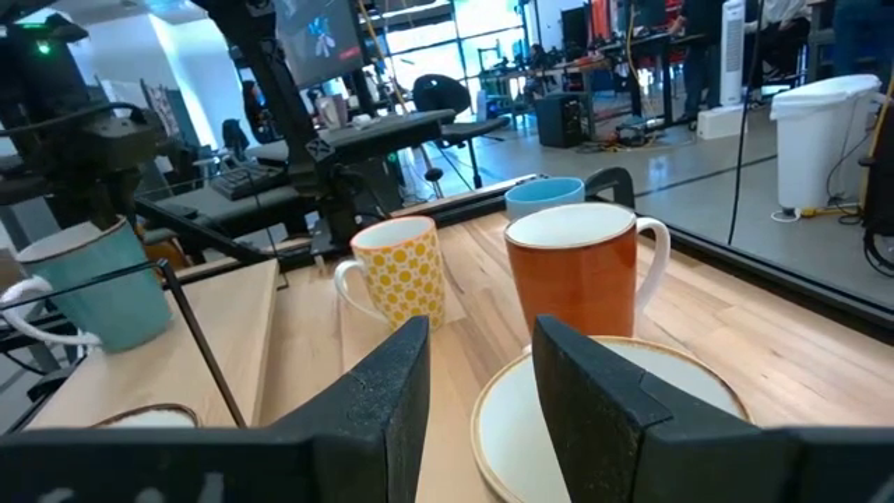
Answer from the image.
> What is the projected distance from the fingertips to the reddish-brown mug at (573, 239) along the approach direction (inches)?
Roughly 7.8 in.
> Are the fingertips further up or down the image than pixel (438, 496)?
In the image, the fingertips appear further up.
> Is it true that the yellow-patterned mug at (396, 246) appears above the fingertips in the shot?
Yes.
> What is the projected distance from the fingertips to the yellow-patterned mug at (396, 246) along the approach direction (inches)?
Roughly 11.6 in.
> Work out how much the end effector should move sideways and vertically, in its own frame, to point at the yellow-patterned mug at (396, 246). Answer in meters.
Move 0.059 m left and 0.085 m down.
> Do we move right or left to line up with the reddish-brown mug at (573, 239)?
Right for the reddish-brown mug at (573, 239).
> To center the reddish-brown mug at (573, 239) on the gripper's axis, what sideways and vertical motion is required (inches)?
It's 2.9 in right and 1.8 in down.
